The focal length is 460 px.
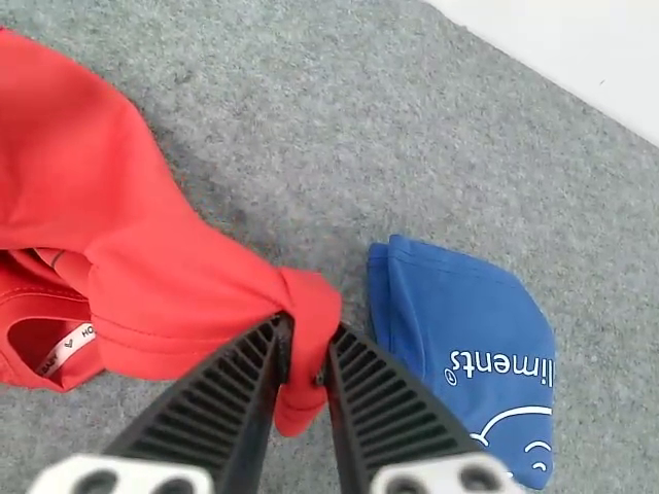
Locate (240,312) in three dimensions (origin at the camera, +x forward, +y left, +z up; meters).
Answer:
(0.140, 0.030, -0.020)

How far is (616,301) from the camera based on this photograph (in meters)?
0.451

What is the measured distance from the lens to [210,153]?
0.335 m

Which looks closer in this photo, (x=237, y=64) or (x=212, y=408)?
(x=212, y=408)

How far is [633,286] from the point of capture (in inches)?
18.34

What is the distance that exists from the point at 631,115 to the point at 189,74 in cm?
47.2

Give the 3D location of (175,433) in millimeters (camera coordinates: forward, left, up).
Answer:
(84, 29, -33)

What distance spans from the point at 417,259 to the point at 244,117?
16.8cm

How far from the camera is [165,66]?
1.113 feet

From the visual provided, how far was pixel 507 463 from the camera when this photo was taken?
32.4 centimetres

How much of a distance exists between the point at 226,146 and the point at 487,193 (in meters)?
0.235

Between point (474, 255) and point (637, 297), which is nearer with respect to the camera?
point (474, 255)

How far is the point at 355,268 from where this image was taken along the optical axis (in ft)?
1.162

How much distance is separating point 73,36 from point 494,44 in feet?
1.259

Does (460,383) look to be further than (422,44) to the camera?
No

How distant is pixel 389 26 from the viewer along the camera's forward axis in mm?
431

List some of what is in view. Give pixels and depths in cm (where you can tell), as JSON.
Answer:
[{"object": "folded blue shirt", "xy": [469, 329], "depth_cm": 34.4}, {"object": "red shirt", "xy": [113, 237]}]

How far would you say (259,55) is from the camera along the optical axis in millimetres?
371
